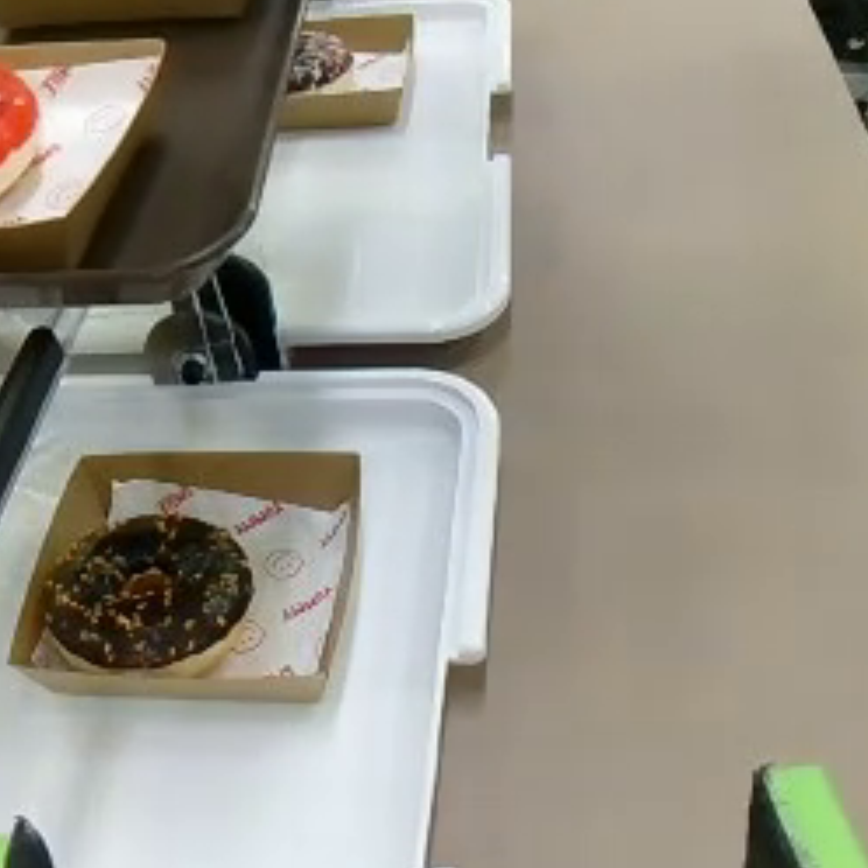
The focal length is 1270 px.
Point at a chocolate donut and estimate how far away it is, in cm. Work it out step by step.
Position in the image: (145, 593)
Endpoints: (40, 591), (253, 591)
Size in the image = 253 - 40 = 213 px
Physical size ~ 9.7 cm
Distance = focal length * physical size / size in the image = 1270 * 9.7 / 213 = 57.8 cm
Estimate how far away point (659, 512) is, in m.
0.584
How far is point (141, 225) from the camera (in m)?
0.462
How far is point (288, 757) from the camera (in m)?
0.511
